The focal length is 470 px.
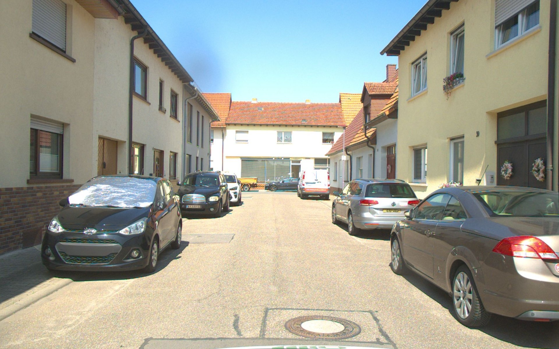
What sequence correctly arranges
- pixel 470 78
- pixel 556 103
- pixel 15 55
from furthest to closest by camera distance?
pixel 470 78
pixel 15 55
pixel 556 103

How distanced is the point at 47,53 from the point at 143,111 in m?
7.40

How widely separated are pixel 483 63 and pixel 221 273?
25.9 feet

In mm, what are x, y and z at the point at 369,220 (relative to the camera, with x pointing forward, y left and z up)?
(11713, -2129, -1170)

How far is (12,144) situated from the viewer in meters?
8.71

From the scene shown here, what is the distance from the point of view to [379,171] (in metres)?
21.7

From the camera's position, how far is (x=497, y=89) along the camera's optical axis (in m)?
10.4

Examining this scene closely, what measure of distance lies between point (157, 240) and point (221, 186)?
1021 cm

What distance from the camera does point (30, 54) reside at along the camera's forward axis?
30.4 ft

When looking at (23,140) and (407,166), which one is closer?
(23,140)

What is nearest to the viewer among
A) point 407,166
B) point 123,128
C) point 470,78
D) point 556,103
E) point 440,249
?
point 440,249

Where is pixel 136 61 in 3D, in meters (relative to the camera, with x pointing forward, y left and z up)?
(16.92, 5.30, 3.77)

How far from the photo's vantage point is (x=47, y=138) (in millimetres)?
11215

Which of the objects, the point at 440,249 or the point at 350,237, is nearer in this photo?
the point at 440,249

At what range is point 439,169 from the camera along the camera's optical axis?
45.9 feet

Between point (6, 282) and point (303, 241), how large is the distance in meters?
6.13

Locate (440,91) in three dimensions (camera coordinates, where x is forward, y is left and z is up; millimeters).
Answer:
(13950, -4630, 2283)

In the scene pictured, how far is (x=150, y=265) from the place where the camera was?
24.1 feet

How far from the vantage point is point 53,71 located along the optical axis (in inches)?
407

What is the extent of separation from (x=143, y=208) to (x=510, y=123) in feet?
26.7

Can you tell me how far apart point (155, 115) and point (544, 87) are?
14.7 metres

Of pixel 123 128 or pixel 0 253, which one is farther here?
pixel 123 128

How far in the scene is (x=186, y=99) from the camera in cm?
2629
